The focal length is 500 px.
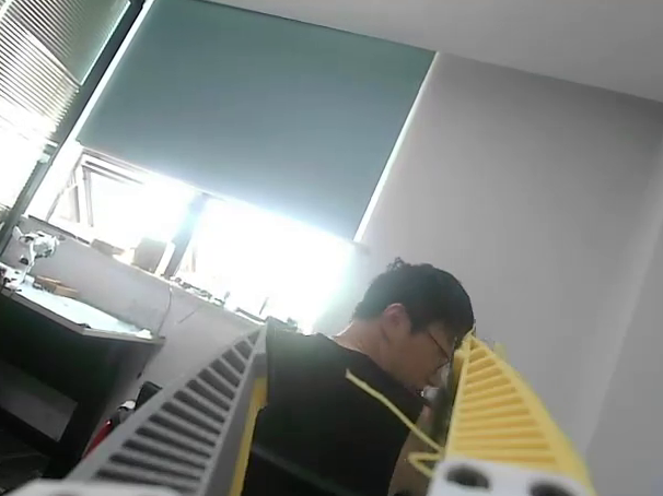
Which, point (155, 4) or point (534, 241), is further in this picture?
point (155, 4)

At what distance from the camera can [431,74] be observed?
1.862 m

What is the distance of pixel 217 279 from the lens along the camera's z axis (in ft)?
6.637

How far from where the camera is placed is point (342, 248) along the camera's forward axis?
5.887 ft

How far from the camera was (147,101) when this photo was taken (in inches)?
82.97

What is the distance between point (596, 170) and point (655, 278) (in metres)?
0.402

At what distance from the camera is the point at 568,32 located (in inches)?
59.47

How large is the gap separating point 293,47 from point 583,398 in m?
1.641

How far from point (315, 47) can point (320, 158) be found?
48.4 cm

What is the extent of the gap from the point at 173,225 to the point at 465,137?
4.062ft

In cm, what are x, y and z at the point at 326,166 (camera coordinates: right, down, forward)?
(-1.9, -30.8, 187.4)

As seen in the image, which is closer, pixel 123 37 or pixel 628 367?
pixel 628 367

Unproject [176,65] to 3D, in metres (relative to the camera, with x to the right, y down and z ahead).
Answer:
(-0.661, -0.783, 2.116)

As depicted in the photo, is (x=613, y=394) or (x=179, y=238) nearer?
(x=613, y=394)

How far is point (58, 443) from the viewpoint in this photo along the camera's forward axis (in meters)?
1.886

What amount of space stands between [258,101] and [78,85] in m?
0.729

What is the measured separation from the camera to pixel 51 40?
5.919 ft

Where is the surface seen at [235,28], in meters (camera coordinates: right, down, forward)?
(-0.405, -0.929, 2.100)

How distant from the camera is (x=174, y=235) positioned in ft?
6.905

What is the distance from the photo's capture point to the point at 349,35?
1.981m

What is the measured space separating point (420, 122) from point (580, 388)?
3.370 ft
